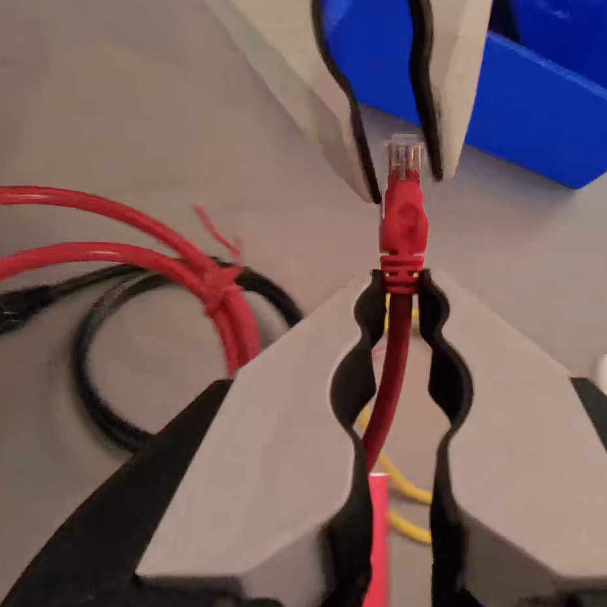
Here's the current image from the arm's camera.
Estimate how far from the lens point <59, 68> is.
That's 353 mm.
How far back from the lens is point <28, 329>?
About 278 mm.
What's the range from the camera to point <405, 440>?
Roughly 309 mm.
